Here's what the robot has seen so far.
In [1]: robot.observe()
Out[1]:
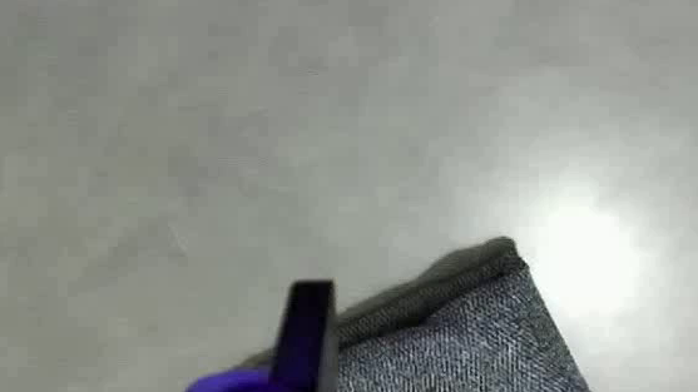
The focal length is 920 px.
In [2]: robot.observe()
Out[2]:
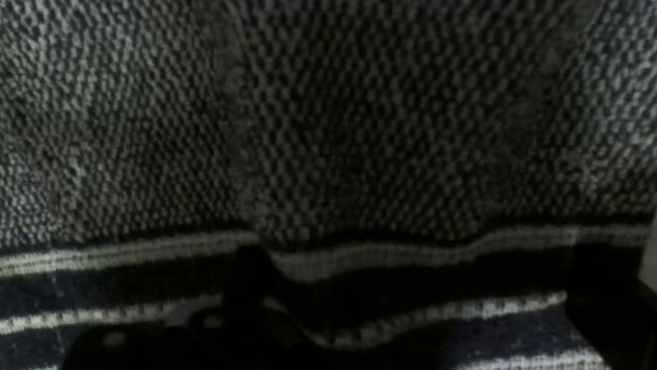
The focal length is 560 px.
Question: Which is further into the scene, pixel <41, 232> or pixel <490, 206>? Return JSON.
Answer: {"value": "pixel <41, 232>"}

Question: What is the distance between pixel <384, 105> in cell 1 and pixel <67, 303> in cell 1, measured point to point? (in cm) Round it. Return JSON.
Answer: {"value_cm": 24}

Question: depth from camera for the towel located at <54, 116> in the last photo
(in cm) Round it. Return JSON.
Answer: {"value_cm": 16}

